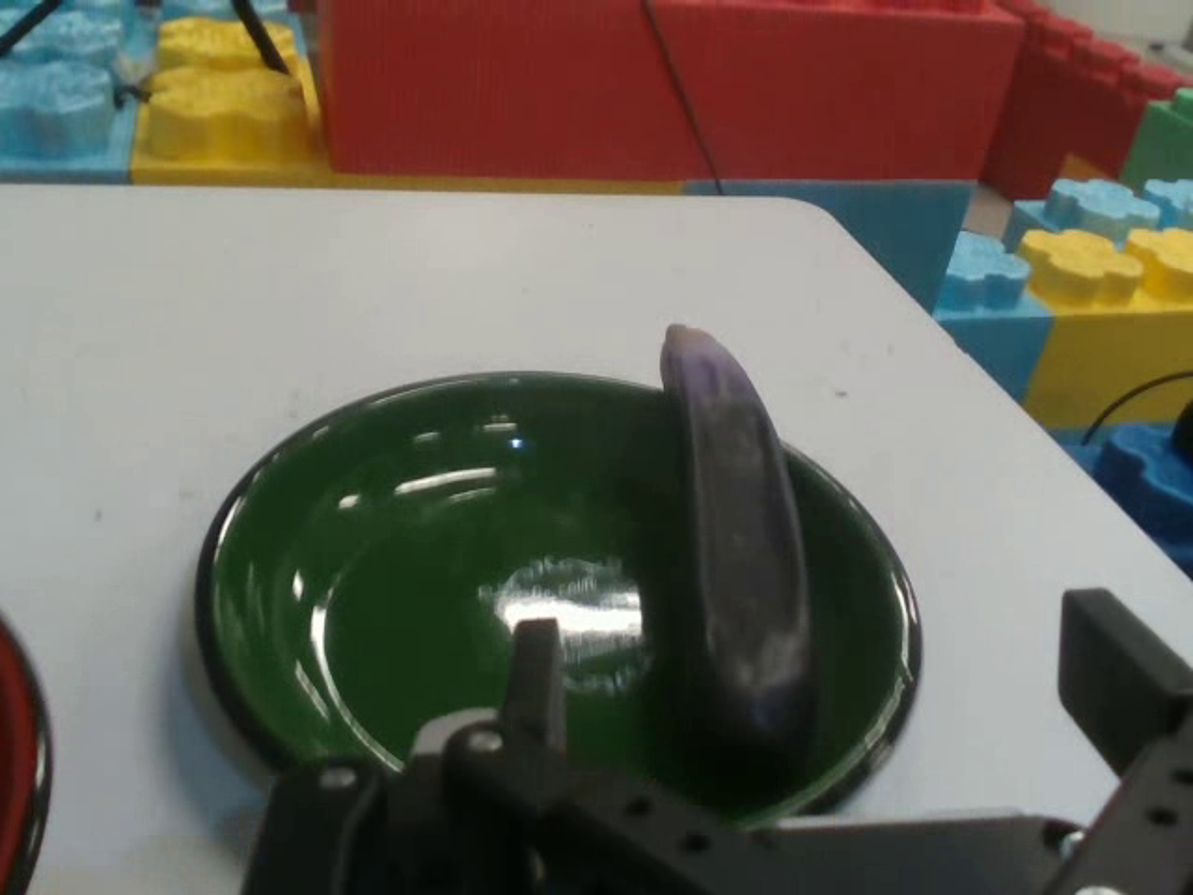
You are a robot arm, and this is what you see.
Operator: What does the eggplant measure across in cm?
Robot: 3.6 centimetres
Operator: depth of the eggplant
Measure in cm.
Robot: 35.3 centimetres
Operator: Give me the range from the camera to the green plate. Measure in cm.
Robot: 37.7 centimetres
